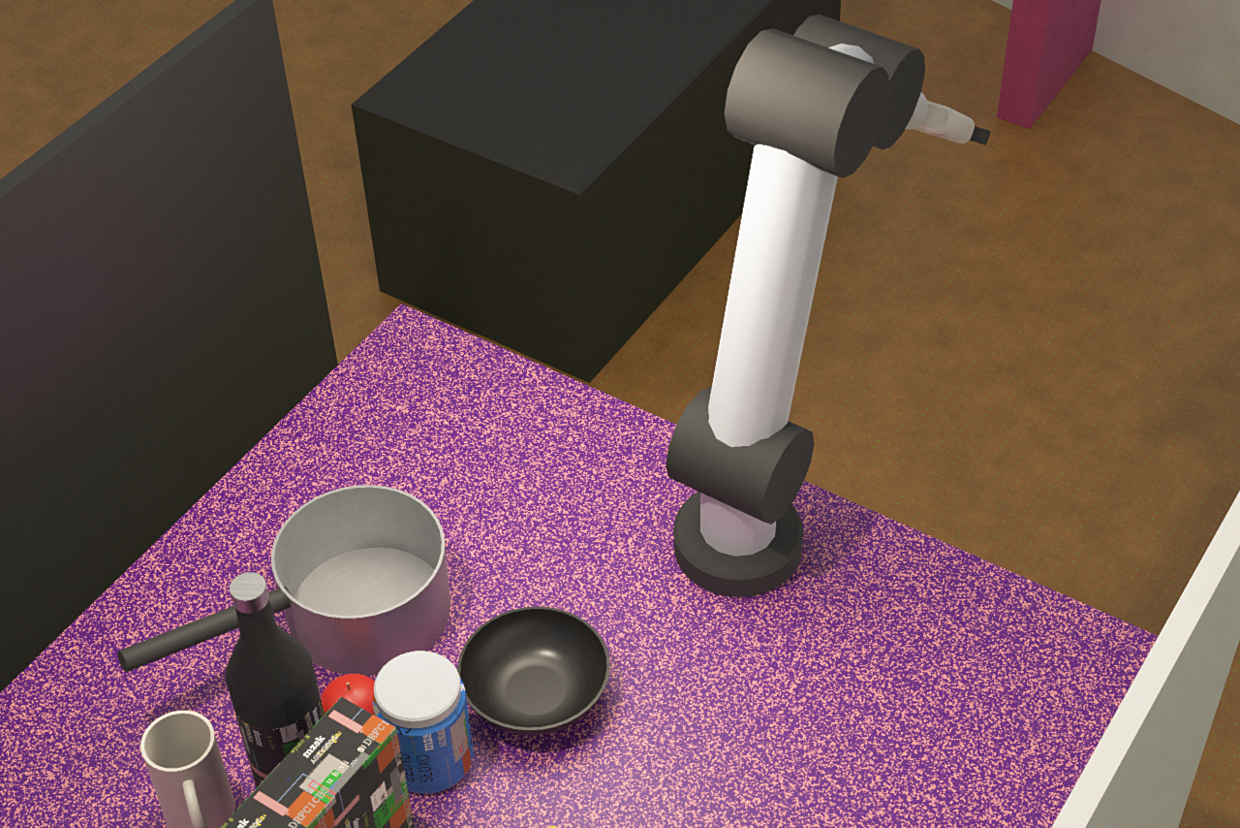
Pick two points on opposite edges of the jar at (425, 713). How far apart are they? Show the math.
Physical size: about 13.5 cm
Opposite edges: (399, 655), (456, 783)
Size in the image = sqrt((456 - 399)^2 + (783 - 655)^2) = 140 px
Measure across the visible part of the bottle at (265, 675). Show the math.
Physical size: about 7.5 cm
Opposite edges: (227, 686), (312, 663)
Size in the image = sqrt((312 - 227)^2 + (686 - 663)^2) = 88 px
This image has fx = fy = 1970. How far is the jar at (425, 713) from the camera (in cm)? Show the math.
Distance = focal length * physical size / size in the image = 1970 * 13.5 / 140 = 190.0 cm
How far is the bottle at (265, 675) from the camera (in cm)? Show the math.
Distance = focal length * physical size / size in the image = 1970 * 7.5 / 88 = 167.9 cm
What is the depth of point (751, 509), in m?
1.906
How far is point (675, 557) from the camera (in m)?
2.035
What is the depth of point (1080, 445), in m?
3.256
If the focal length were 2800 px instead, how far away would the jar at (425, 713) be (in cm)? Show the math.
Distance = focal length * physical size / size in the image = 2800 * 13.5 / 140 = 270.0 cm
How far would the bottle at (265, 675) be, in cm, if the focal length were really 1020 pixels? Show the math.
Distance = focal length * physical size / size in the image = 1020 * 7.5 / 88 = 86.9 cm
